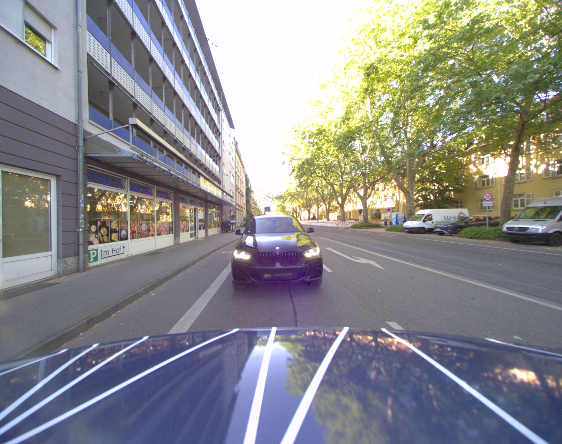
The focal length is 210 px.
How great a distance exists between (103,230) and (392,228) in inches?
1032

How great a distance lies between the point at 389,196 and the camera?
1887 inches

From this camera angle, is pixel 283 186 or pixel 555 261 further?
pixel 283 186

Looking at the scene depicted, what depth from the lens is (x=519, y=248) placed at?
11915 mm

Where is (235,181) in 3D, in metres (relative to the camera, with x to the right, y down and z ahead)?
(-7.82, -6.96, 36.23)

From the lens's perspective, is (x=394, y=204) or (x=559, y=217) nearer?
(x=559, y=217)

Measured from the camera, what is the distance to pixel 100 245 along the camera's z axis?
6371mm

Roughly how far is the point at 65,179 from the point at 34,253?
187cm

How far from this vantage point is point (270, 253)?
4232 millimetres

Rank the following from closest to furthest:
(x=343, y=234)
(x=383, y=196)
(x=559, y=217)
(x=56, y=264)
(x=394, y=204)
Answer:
(x=56, y=264) → (x=559, y=217) → (x=343, y=234) → (x=394, y=204) → (x=383, y=196)

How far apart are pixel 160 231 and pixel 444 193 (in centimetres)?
3499

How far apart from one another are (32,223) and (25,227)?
0.14m

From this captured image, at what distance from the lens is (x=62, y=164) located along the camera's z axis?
5082 mm

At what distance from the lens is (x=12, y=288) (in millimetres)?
4112

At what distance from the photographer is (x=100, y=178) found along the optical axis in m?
6.64

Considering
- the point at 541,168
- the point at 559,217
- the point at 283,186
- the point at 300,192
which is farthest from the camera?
the point at 283,186

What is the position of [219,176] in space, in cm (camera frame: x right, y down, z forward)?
(-689, -500, 2335)

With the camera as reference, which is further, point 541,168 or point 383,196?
point 383,196

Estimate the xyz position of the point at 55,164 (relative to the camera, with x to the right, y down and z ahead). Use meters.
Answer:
(-5.39, -1.37, 4.91)

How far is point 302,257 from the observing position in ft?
13.6

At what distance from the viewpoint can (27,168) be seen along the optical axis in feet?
14.1

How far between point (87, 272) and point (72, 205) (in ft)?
6.35

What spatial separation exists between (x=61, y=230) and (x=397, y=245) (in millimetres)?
14308
